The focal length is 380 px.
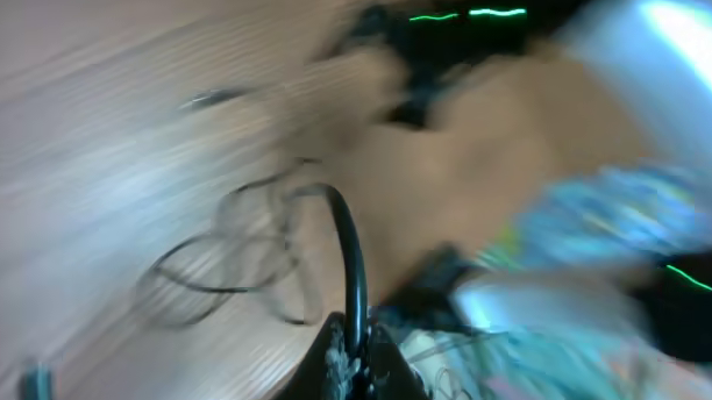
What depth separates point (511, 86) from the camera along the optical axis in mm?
885

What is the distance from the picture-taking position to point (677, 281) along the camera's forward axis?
264 millimetres

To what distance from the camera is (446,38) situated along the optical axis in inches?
12.34

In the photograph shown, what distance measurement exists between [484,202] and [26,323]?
715mm

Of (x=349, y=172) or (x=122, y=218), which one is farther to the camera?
(x=349, y=172)

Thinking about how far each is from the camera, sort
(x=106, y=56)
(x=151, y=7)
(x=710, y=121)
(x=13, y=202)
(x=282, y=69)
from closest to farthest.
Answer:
(x=710, y=121) < (x=13, y=202) < (x=106, y=56) < (x=151, y=7) < (x=282, y=69)

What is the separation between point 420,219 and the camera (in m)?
0.670

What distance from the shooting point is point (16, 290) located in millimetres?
381

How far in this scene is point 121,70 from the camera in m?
0.469

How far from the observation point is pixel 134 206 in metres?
0.448

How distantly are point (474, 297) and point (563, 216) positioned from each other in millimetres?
678

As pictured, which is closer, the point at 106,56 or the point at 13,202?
the point at 13,202

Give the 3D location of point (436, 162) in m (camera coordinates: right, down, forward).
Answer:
(0.154, -0.072, 0.717)

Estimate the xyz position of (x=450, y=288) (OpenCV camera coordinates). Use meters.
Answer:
(0.115, 0.108, 0.458)

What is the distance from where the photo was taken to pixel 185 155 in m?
0.489

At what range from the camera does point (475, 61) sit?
0.311 m

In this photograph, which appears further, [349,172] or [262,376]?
[349,172]

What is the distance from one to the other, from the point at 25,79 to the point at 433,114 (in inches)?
17.65

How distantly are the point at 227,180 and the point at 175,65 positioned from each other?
6.61 inches

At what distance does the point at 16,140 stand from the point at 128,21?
0.197m

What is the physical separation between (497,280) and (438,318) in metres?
0.096

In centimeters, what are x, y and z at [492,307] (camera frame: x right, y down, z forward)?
(14.7, 11.5, 40.2)

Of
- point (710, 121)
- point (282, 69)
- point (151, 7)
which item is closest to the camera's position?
point (710, 121)
